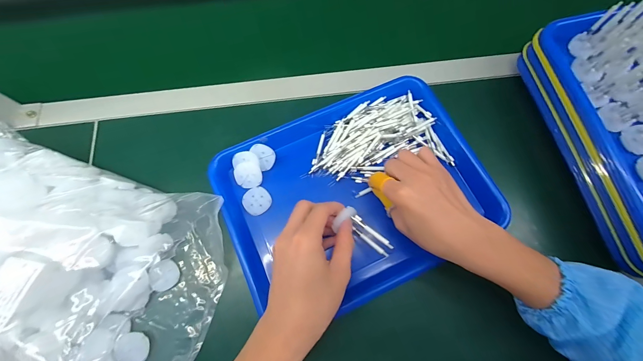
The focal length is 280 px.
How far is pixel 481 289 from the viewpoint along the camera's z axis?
33.6cm

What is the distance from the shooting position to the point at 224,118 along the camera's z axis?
45.9cm

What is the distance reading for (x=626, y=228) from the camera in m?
0.309

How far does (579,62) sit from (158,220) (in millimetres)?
580

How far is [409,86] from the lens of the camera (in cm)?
40.9

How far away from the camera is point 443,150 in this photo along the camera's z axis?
15.43 inches

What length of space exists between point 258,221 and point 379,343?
0.209 m

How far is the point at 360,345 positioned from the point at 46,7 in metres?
0.931

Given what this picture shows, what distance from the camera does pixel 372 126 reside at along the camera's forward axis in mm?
381

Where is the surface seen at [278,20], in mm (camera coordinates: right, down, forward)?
(-123, -453, 792)

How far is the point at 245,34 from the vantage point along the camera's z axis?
0.772 meters

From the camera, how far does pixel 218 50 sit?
0.771 meters

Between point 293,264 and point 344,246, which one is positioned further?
point 344,246

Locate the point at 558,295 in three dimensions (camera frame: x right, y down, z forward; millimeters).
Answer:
(226, 110, 267)

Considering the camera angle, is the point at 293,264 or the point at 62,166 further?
the point at 62,166

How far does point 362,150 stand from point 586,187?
0.280 m

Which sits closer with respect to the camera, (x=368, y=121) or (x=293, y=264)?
(x=293, y=264)

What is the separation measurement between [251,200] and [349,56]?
90.4cm

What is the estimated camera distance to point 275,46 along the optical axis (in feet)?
2.728

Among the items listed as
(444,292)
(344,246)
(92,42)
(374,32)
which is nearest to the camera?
(344,246)

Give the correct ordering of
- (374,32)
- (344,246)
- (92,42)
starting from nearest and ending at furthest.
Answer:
(344,246) < (92,42) < (374,32)

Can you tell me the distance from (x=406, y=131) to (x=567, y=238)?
0.852 feet

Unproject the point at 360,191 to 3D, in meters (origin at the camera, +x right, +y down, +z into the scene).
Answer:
(0.053, 0.014, 0.379)
